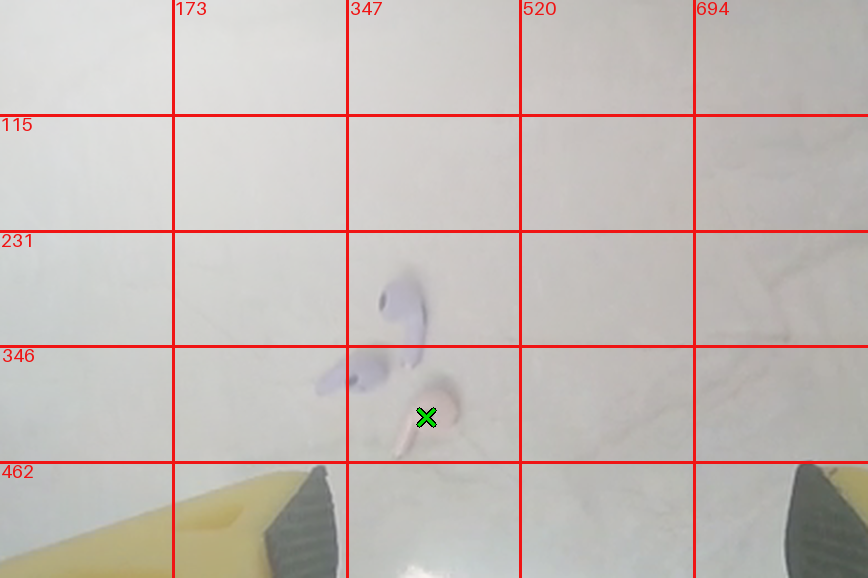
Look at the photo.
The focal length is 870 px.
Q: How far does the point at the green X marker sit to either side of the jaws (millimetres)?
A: It's 46 mm to the left.
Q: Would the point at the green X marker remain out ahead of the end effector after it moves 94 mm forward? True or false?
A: true
